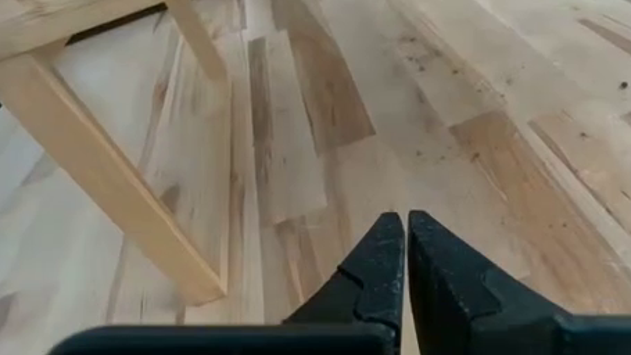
the spot at pixel (619, 4) camera range	0.319 m
distance between the spot at pixel (526, 52) and the tabletop at (491, 111)	0.073 m
the tabletop at (491, 111) distance to camera	0.284 m
estimated 3D distance, the spot at pixel (566, 289) to the spot at pixel (46, 322)	0.283 m
3D distance between the spot at pixel (6, 294) and the spot at pixel (619, 4)	0.481 m
